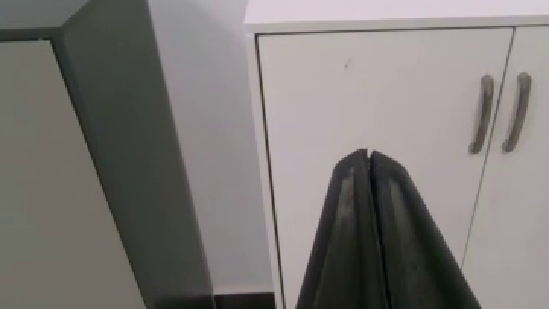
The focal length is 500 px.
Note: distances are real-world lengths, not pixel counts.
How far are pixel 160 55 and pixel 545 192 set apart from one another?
570 millimetres

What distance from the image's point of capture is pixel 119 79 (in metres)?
0.625

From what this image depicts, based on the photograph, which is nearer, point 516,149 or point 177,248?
point 516,149

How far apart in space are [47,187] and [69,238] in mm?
77

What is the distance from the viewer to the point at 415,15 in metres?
0.470

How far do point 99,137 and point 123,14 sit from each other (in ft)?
0.581

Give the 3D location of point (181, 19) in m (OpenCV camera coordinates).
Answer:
(-0.132, -0.193, 0.767)

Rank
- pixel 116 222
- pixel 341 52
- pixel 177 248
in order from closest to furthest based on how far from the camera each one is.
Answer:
pixel 341 52
pixel 116 222
pixel 177 248

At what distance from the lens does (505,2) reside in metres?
0.495

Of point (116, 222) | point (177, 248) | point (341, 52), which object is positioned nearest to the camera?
point (341, 52)

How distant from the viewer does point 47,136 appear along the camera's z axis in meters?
0.551

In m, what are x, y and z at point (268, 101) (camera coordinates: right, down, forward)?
(-0.006, -0.052, 0.516)

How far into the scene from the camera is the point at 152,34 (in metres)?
0.765

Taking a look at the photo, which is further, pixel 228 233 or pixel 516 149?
pixel 228 233

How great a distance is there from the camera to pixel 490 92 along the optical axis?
500 mm

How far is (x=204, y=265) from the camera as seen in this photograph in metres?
1.015

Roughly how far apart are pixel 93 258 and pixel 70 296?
91 mm

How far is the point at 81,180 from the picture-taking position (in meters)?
0.581

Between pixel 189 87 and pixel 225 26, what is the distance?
0.117 metres

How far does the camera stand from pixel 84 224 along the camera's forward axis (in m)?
0.621

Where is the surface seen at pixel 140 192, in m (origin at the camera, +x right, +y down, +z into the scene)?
(-0.173, 0.051, 0.684)

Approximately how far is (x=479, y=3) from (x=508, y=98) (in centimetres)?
10.0

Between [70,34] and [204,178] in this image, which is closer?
[70,34]
